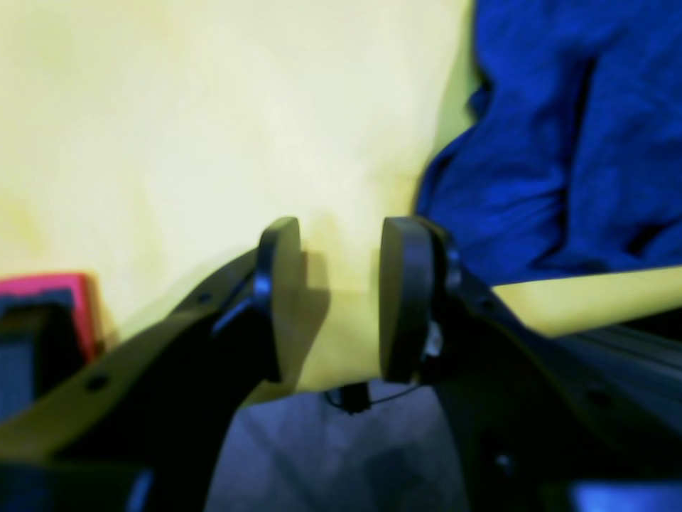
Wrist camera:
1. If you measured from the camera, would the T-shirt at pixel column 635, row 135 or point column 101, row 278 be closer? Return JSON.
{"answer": "point column 101, row 278"}
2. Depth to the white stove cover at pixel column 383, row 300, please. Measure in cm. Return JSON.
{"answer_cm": null}
